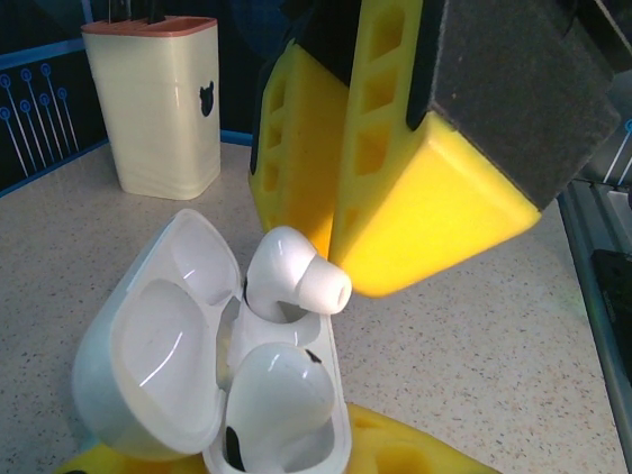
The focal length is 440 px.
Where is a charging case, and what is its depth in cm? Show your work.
Position in the image: (173, 331)
Endpoints: (109, 298), (345, 468)
Size in pixels = √((345 − 109)² + (468 − 298)²) = 291 px
Real size ≈ 4.1 cm
Distance from the camera = focal length × real size ÷ size in pixels = 440 × 4.1 ÷ 291 = 6.2 cm
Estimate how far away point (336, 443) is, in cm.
6.4
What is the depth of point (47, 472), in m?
0.283
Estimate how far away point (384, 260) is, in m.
0.088
